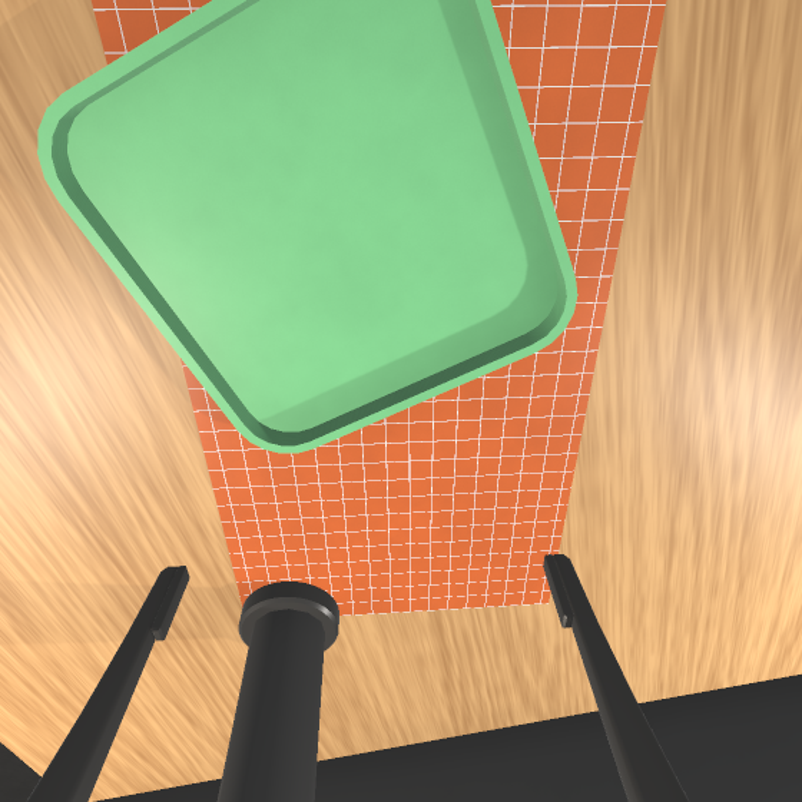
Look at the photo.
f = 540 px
| the tray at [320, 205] depth (from camera) (mm) | 316 |
| left/right shift for the tray (mm) | left by 35 |
| Own-frame vertical TCP shift toward the tray | up |
| gripper tip distance to the point at [655, 540] (mm) | 432 |
| fingertip plane to the point at [370, 135] (mm) | 238 |
| depth reading for the point at [695, 342] (mm) | 383 |
